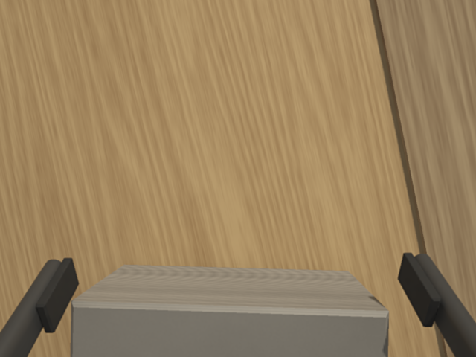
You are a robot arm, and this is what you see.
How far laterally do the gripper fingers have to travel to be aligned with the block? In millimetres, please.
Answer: 3 left
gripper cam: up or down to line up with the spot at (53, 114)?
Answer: up
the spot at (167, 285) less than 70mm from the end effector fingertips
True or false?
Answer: true
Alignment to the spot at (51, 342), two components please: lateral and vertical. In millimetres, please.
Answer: 75 left; 58 down
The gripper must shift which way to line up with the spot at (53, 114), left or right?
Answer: left
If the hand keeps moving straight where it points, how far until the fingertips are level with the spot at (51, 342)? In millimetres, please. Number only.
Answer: 23
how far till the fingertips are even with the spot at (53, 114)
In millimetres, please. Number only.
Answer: 66
